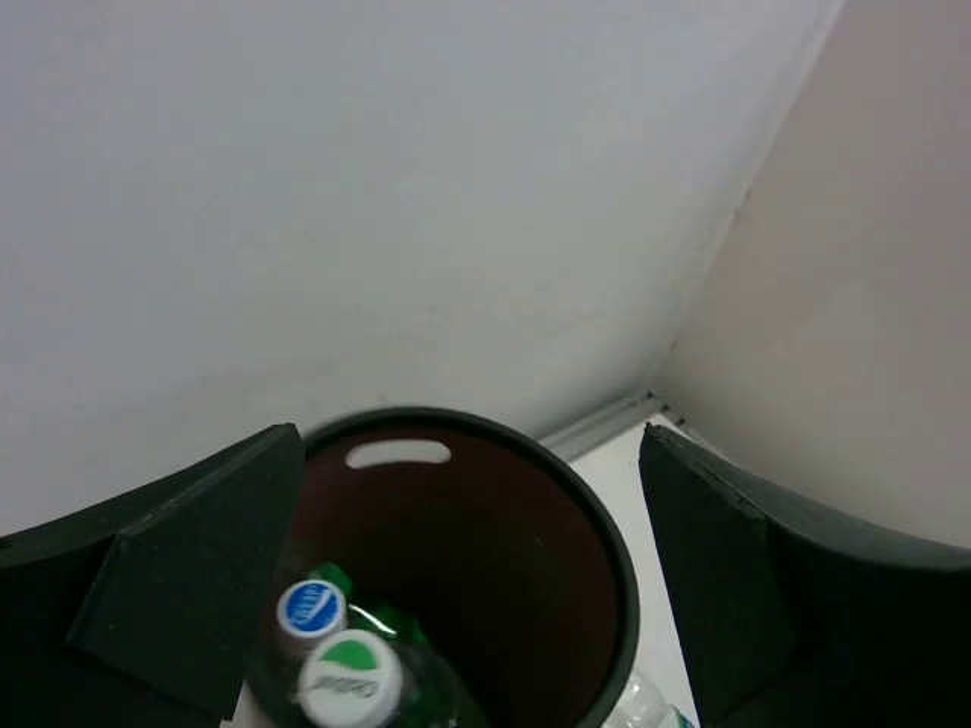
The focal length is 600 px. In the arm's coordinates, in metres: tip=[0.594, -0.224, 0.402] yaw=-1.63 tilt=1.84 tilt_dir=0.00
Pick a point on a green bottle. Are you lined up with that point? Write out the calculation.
Green bottle: at (352, 680)
Spot straight below the gripper: (401, 684)
Gap right in the image ≈ -0.017 m
Gap up in the image ≈ -0.001 m
Image right, in the arm's axes = (cos(yaw), sin(yaw)) = (cos(-1.63), sin(-1.63)) = (-0.059, -0.998)
Image up, in the arm's axes = (-sin(yaw), cos(yaw)) = (0.998, -0.059)
Move = gap right * image right + gap up * image up = -0.017 * (-0.059, -0.998) + (-0.001) * (0.998, -0.059) = (0.000, 0.017) m
Goal = tip + move = (0.594, -0.224) + (0.000, 0.017) = (0.594, -0.207) m
Length of the move = sqrt(0.000^2 + 0.017^2) = 0.017 m
Lined up (within 0.02 m)? 0.017 < 0.02, so yes
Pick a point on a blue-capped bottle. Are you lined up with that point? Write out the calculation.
Blue-capped bottle: at (311, 611)
Spot straight below the gripper: (401, 684)
Gap right in the image ≈ -0.042 m
Gap up in the image ≈ 0.049 m
Image right, in the arm's axes = (cos(yaw), sin(yaw)) = (cos(-1.63), sin(-1.63)) = (-0.059, -0.998)
Image up, in the arm's axes = (-sin(yaw), cos(yaw)) = (0.998, -0.059)
Move = gap right * image right + gap up * image up = -0.042 * (-0.059, -0.998) + 0.049 * (0.998, -0.059) = (0.051, 0.039) m
Goal = tip + move = (0.594, -0.224) + (0.051, 0.039) = (0.645, -0.185) m
Length of the move = sqrt(0.051^2 + 0.039^2) = 0.064 m
Lined up (within 0.02 m)? 0.064 >= 0.02, so no
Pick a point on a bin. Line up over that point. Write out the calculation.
Bin: at (600, 524)
Spot straight below the gripper: (401, 684)
Gap right in the image ≈ 0.098 m
Gap up in the image ≈ 0.102 m
Image right, in the arm's axes = (cos(yaw), sin(yaw)) = (cos(-1.63), sin(-1.63)) = (-0.059, -0.998)
Image up, in the arm's axes = (-sin(yaw), cos(yaw)) = (0.998, -0.059)
Move = gap right * image right + gap up * image up = 0.098 * (-0.059, -0.998) + 0.102 * (0.998, -0.059) = (0.096, -0.104) m
Goal = tip + move = (0.594, -0.224) + (0.096, -0.104) = (0.690, -0.328) m
Length of the move = sqrt(0.096^2 + (-0.104)^2) = 0.142 m
Lined up before moving (within 0.02 m)? 0.142 >= 0.02, so no
